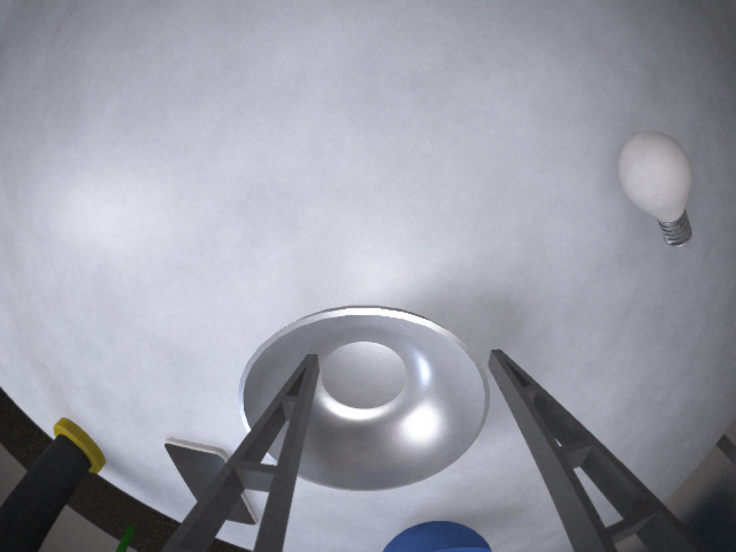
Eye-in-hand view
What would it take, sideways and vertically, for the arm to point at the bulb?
right by 15.4 cm and up by 8.7 cm
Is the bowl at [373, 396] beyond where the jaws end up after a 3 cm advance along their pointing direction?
yes
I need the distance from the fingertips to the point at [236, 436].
19.7 cm
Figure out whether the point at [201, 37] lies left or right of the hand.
left
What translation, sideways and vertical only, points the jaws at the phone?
left by 18.1 cm and down by 18.8 cm
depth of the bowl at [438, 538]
23.1 cm
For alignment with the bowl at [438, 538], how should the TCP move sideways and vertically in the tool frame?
right by 5.6 cm and down by 25.2 cm
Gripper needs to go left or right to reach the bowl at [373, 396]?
left
